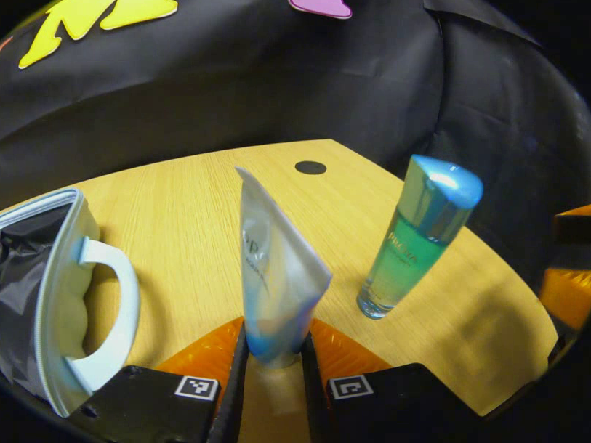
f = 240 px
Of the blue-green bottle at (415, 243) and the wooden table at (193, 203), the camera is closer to the blue-green bottle.
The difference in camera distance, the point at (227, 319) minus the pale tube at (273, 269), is 3.5 inches.
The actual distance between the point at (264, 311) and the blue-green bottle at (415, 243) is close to 3.4 inches.
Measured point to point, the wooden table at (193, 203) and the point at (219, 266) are 5.0 inches apart.
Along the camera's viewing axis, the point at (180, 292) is 7.3 inches out.
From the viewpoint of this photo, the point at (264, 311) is 3.4 inches away.
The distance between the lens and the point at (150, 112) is 12.4 inches.
